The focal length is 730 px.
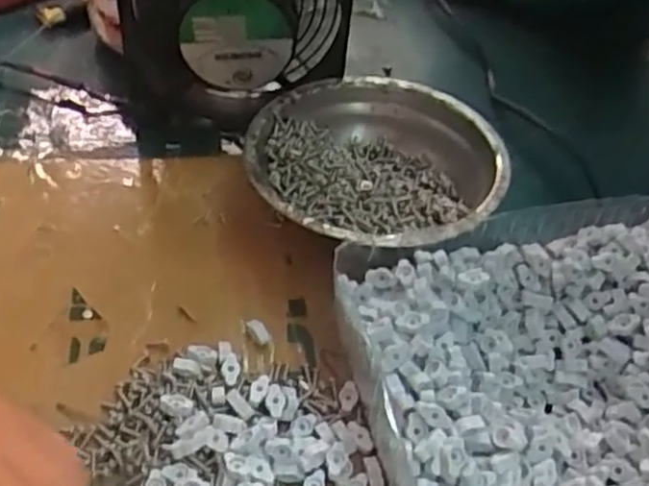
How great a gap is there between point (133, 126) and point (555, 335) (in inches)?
10.56

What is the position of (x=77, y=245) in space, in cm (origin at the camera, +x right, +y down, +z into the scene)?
(-12.3, 0.1, 36.2)

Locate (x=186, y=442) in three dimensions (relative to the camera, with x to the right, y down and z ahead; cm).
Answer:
(-5.4, 7.7, 28.2)

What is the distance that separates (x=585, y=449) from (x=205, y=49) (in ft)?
0.876

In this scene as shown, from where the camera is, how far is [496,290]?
1.061 ft

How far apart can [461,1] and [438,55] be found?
2.20 inches

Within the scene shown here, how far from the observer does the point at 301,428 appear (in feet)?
0.970

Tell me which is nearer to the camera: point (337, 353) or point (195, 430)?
point (195, 430)

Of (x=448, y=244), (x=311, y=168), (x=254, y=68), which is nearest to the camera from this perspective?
(x=448, y=244)

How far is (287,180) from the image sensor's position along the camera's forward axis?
0.361 metres

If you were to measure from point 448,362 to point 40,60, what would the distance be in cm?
32.0

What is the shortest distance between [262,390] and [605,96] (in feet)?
1.185

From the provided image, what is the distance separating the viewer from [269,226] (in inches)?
14.61

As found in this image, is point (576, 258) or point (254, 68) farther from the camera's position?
point (254, 68)

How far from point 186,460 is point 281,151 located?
16.0 cm

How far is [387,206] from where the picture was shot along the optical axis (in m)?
0.354

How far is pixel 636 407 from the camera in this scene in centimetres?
28.9

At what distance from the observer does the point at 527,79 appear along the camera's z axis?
518 mm

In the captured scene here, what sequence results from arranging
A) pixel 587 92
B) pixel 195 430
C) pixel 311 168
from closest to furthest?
1. pixel 195 430
2. pixel 311 168
3. pixel 587 92

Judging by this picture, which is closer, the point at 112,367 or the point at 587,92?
the point at 112,367

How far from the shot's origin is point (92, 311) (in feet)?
1.093

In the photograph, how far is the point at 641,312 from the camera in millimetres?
312

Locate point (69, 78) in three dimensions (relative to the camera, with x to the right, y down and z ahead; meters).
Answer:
(-0.155, -0.100, 0.443)
